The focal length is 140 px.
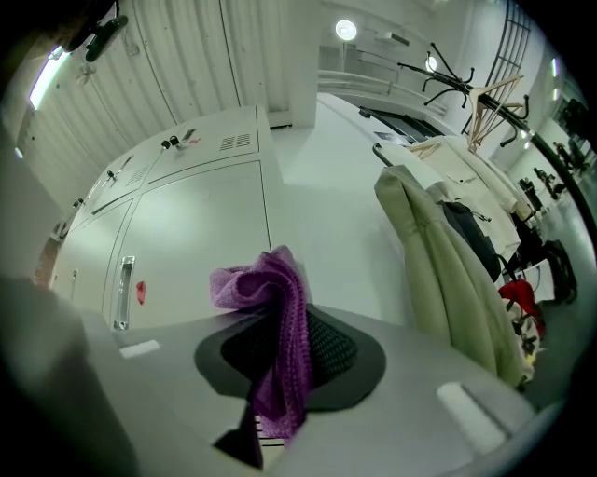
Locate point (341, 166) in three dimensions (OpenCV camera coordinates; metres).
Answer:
(0.345, -0.508, 0.950)

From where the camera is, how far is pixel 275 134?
1.238 meters

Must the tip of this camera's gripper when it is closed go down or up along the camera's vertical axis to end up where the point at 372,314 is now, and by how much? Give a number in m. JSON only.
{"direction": "down", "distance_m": 0.263}

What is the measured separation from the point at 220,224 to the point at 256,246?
5.8 centimetres

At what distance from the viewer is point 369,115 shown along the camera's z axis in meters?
1.532

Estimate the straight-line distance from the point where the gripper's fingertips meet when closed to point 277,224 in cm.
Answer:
9.1

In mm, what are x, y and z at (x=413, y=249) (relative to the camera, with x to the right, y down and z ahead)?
(407, 48, 400)

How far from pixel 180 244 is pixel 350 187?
898 millimetres

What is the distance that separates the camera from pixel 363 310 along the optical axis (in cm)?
49.0

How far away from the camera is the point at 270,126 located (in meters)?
1.293

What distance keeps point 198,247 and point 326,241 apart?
1.841 ft

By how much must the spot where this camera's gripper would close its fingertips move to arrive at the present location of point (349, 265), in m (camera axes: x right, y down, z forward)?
(0.245, 0.077, 0.481)

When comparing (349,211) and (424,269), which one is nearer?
(424,269)

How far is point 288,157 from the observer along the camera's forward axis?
39.72 inches

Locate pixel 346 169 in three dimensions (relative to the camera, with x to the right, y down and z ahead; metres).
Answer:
(0.373, -0.480, 0.933)

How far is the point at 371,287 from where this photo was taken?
1.757 ft

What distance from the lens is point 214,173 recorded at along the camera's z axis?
219 millimetres

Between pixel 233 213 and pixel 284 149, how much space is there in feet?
3.731

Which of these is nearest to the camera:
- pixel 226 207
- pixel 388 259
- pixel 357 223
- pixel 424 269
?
pixel 226 207

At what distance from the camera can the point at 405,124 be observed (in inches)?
107.38

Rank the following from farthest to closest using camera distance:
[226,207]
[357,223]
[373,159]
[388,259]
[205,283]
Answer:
[373,159] → [357,223] → [388,259] → [226,207] → [205,283]

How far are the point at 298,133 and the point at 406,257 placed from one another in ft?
4.628

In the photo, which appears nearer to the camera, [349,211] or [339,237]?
[339,237]

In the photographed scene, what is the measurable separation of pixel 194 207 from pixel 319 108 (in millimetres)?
2528

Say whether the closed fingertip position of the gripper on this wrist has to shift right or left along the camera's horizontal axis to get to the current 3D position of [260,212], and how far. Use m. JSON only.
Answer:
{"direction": "left", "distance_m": 0.037}

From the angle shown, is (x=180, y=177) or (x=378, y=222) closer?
(x=180, y=177)

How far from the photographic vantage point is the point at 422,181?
1.603ft
